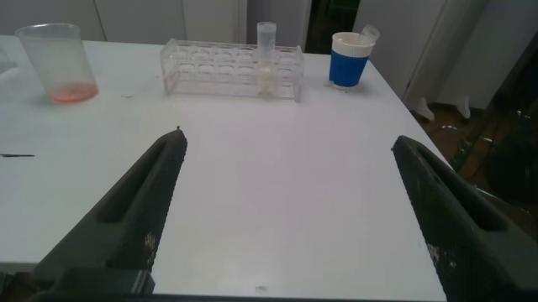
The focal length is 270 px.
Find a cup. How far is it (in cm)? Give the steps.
Position in the image: (51, 41)
Edges: (45, 24), (68, 102)
Apparent size = sqrt((68 - 45)**2 + (102 - 24)**2) = 81 px
Physical size ~ 12.0 cm
Distance from the camera = focal length * physical size / apparent size = 270 * 12.0 / 81 = 40.0 cm
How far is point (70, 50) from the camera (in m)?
0.402
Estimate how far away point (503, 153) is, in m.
1.341
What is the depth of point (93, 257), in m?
0.064
